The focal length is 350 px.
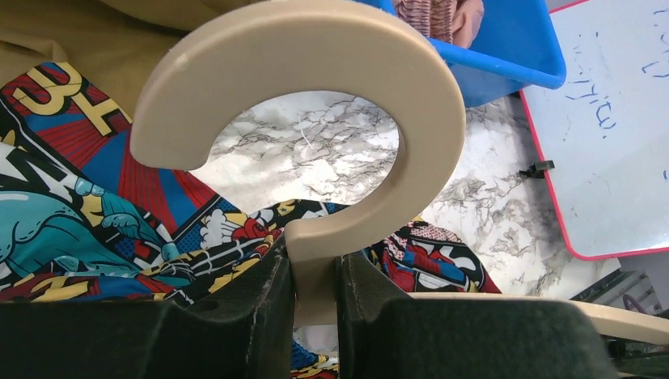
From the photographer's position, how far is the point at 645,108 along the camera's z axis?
510 millimetres

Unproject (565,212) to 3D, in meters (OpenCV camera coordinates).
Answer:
(0.346, 0.035, 0.518)

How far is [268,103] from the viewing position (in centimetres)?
38.6

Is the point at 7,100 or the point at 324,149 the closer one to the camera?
the point at 7,100

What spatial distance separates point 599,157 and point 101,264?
63.5cm

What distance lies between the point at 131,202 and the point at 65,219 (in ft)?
0.155

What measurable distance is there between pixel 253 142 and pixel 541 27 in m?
0.433

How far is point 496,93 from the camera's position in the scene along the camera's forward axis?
1.632 ft

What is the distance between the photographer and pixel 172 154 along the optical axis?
0.262 feet

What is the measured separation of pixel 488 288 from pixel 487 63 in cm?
24.6

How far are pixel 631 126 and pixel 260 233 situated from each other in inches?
21.93

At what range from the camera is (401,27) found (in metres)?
0.068

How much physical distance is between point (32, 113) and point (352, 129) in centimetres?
30.0

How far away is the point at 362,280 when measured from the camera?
9.0 cm

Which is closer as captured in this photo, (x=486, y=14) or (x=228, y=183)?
(x=228, y=183)

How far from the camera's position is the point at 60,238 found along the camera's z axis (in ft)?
0.779

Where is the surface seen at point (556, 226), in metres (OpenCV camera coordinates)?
(0.370, 0.061, 0.574)

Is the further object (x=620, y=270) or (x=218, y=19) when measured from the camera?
(x=620, y=270)

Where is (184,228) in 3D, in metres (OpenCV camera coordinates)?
(-0.133, 0.035, 0.308)

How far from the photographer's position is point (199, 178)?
327 mm

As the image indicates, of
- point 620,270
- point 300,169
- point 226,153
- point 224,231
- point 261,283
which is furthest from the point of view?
point 620,270

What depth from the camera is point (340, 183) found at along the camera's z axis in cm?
39.9

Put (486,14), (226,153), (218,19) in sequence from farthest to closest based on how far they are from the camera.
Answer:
(486,14)
(226,153)
(218,19)
